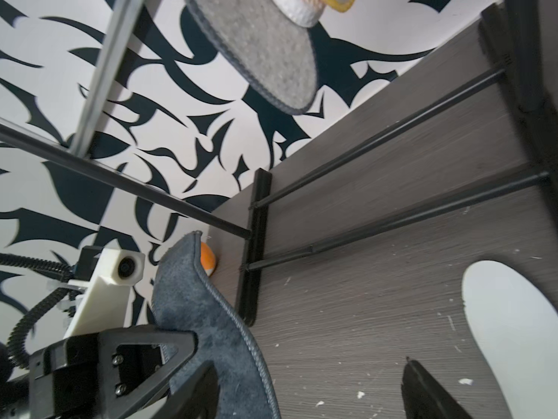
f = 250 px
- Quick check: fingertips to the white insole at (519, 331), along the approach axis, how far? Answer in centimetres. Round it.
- 12 cm
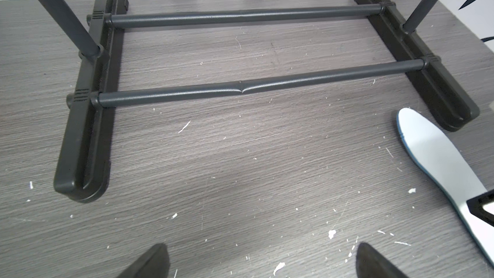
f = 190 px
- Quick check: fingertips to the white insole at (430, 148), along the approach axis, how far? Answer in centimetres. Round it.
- 20 cm
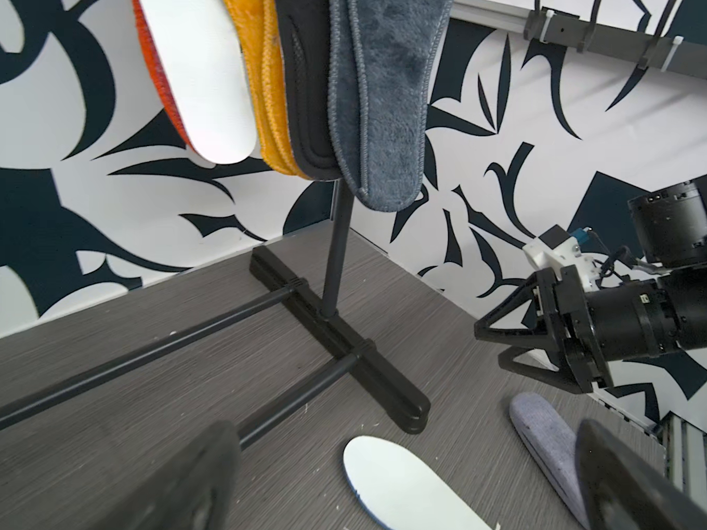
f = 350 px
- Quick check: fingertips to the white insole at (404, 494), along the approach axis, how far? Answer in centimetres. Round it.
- 16 cm
